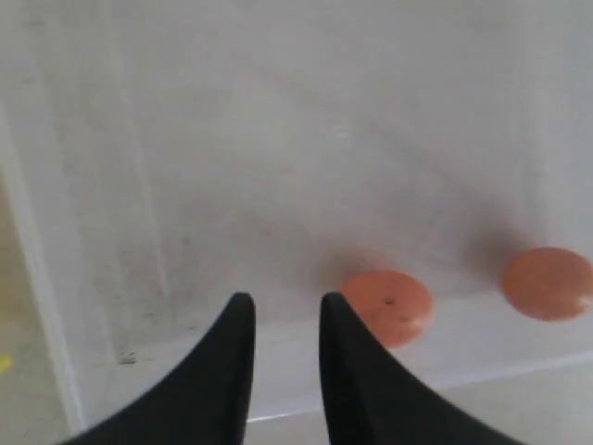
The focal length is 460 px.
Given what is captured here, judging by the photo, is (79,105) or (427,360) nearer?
(79,105)

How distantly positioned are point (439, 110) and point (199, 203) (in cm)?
15.6

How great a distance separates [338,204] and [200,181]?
0.084 m

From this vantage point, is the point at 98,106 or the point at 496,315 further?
the point at 496,315

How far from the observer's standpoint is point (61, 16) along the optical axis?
0.236 m

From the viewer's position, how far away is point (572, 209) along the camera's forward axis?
30.9 cm

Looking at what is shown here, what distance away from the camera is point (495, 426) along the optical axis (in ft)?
1.059

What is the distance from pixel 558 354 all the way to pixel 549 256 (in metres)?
0.095

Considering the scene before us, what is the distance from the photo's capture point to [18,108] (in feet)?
0.784

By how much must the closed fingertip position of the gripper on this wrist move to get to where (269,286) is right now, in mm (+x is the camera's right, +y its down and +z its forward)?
(-15, 18, 157)

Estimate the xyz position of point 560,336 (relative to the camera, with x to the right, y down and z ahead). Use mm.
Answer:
(184, 92, 321)

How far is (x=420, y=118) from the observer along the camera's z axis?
28.1 cm

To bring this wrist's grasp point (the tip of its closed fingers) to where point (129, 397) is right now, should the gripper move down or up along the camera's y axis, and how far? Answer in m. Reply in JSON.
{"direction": "down", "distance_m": 0.082}

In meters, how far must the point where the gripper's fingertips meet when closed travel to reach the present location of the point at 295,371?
0.184

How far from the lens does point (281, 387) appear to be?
0.947 feet

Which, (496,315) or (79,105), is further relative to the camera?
(496,315)

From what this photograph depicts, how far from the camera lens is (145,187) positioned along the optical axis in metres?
0.256

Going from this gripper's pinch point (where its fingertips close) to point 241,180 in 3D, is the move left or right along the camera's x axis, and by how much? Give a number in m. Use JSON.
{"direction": "left", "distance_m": 0.031}

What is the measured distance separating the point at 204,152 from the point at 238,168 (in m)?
0.021

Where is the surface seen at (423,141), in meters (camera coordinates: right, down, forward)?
(0.080, -0.039, 0.284)

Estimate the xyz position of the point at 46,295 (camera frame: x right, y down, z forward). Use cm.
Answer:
(-13.7, 5.1, 25.5)

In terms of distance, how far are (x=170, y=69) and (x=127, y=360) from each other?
0.168 meters

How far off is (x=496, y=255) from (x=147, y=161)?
0.227 meters

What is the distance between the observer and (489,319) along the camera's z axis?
30.9 cm

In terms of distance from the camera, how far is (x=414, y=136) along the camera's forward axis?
282mm
